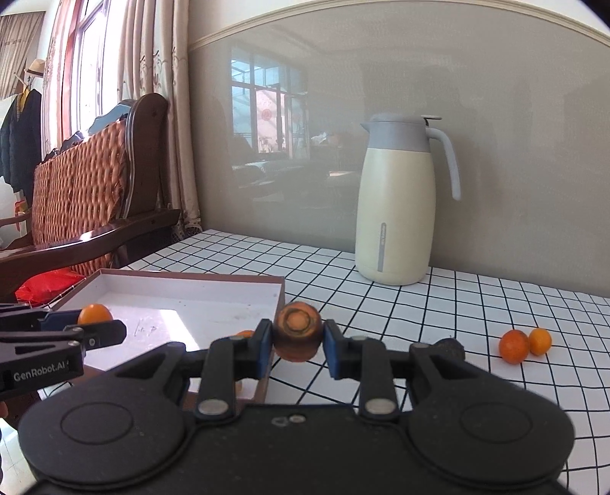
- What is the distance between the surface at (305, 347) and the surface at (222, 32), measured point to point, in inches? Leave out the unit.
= 31.6
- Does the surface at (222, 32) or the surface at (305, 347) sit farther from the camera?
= surface at (222, 32)
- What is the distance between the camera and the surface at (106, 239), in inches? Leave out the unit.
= 21.0
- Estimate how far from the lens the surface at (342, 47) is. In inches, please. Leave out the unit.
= 18.0
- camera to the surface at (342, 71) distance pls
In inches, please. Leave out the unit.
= 18.9
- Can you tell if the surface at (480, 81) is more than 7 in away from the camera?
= yes
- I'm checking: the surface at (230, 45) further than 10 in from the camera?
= yes
